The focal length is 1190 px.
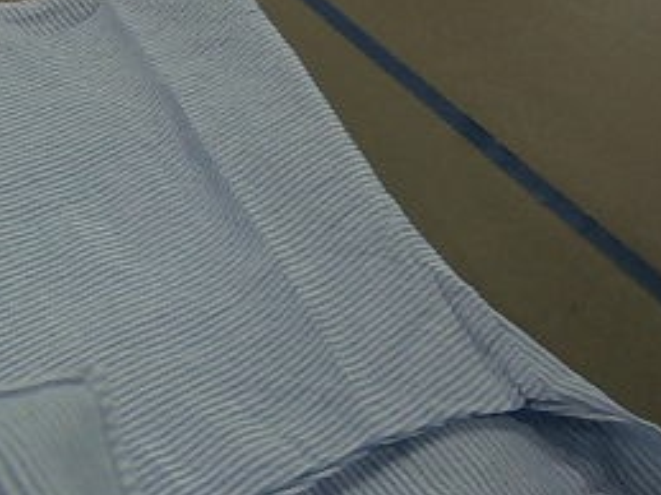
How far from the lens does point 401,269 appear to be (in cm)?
35.7

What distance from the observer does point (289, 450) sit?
305mm

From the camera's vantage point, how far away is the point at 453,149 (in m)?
0.428

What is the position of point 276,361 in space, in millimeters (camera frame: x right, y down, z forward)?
(-15, 31, 328)

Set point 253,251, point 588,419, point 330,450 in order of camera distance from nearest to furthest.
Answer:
point 330,450, point 588,419, point 253,251

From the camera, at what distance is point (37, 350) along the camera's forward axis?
31.1cm

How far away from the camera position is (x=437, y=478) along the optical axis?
1.025 feet

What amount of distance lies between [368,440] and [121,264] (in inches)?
3.55

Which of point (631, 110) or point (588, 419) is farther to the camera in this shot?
point (631, 110)

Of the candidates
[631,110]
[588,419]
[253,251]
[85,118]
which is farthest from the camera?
[631,110]

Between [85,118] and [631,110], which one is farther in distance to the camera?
[631,110]

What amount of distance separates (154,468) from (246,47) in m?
0.179

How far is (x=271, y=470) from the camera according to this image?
298mm

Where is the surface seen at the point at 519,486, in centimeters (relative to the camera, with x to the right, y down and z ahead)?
(4.8, 6.2, 31.8)

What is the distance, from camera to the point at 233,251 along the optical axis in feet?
1.161

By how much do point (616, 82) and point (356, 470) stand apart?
0.231m

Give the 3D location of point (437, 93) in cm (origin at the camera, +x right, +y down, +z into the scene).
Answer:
(3.9, -5.7, 45.2)

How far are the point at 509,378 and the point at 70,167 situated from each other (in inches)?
5.85

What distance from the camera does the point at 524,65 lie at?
47.8cm

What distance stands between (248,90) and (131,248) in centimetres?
8.2

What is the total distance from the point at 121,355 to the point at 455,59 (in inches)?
8.32

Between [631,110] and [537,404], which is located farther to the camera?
[631,110]

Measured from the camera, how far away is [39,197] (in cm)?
35.8
